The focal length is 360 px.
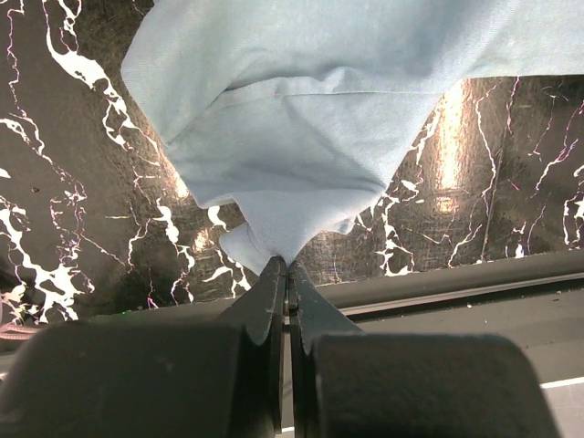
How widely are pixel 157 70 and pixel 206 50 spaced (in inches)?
1.15

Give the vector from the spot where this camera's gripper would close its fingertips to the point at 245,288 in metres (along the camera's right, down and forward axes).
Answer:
(-0.036, 0.033, 0.132)

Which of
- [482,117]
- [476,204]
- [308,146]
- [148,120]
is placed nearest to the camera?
[148,120]

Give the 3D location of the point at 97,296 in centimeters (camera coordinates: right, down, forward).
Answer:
(-14.9, 5.6, 26.8)

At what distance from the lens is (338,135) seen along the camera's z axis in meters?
0.216

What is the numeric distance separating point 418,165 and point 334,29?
10.8 cm

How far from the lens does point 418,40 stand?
20.5cm

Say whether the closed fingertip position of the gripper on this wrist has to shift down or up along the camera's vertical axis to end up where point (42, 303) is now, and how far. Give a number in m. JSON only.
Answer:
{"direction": "down", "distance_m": 0.042}

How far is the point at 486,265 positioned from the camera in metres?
0.300

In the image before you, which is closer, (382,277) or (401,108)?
(401,108)

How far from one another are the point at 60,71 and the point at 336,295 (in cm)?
24.2

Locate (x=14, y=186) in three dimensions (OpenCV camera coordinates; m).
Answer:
(-0.179, -0.023, 0.226)

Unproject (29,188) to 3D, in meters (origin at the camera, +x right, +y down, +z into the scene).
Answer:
(-0.171, -0.022, 0.228)

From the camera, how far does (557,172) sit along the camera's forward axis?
0.877 ft

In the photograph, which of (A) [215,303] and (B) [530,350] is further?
(B) [530,350]

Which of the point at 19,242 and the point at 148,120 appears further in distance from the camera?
the point at 19,242

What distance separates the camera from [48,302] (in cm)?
26.6

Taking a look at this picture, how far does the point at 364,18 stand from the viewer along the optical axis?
0.200 meters

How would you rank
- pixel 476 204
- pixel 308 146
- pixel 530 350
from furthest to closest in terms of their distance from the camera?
pixel 530 350 > pixel 476 204 > pixel 308 146

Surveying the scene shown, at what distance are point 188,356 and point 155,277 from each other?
0.254 meters

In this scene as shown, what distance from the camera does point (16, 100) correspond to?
205mm

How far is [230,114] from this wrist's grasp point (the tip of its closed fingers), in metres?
0.113

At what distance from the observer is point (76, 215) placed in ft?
0.784

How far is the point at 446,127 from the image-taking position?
0.242 meters

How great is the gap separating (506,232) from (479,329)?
10.1 cm

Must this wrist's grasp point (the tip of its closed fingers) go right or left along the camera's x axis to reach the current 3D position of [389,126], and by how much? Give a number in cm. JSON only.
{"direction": "right", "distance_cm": 6.0}

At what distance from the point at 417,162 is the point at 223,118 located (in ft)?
0.449
